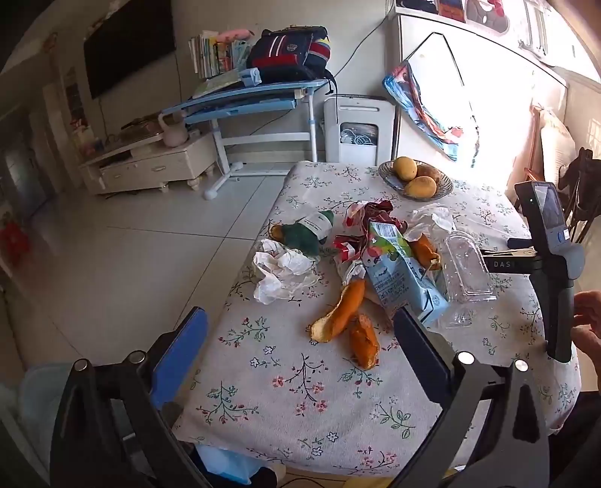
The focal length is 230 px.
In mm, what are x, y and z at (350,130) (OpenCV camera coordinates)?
(263, -582, 1068)

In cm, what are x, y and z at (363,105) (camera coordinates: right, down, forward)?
(30.8, -66.8, 94.5)

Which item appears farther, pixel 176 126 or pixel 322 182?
pixel 176 126

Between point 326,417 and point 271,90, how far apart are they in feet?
3.270

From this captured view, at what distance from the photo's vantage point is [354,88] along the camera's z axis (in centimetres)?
106.3

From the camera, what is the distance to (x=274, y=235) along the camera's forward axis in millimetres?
304

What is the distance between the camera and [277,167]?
1411mm

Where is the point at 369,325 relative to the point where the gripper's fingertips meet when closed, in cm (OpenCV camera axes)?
(6.4, 3.9, 6.4)

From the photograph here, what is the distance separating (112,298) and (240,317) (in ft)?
3.176

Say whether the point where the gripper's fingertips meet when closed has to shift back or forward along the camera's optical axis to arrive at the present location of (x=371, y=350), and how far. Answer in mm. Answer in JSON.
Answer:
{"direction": "forward", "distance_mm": 47}

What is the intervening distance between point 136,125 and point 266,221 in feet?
5.111

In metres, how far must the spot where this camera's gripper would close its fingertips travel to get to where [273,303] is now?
0.117

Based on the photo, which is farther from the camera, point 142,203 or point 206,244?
point 142,203

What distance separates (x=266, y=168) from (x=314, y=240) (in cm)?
127.8

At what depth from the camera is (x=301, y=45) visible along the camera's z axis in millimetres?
664

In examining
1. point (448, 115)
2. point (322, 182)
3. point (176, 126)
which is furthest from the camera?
point (176, 126)

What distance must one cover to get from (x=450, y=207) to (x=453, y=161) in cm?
89.1

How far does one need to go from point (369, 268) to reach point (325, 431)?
0.530ft

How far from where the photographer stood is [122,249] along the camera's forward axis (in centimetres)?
100.5

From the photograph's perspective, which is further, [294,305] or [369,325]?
[294,305]

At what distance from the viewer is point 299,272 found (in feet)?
0.806

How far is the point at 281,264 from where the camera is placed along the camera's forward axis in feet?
0.746

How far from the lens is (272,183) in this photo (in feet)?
4.297

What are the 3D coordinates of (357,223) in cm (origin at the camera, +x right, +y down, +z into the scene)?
(6.4, -2.2, 25.0)

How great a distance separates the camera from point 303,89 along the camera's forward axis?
0.796 metres

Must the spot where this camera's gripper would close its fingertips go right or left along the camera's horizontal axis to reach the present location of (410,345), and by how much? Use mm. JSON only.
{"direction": "right", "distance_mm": 49}

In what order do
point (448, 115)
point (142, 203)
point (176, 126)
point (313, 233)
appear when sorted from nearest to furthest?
point (313, 233) < point (448, 115) < point (176, 126) < point (142, 203)
